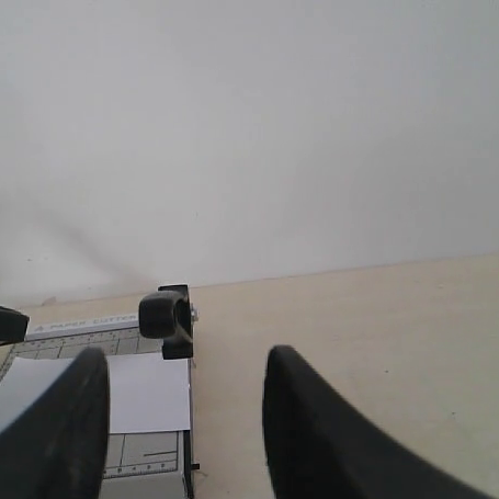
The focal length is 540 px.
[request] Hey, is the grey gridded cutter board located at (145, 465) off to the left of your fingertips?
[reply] Yes.
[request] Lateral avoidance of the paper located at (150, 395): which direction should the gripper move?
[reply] Right.
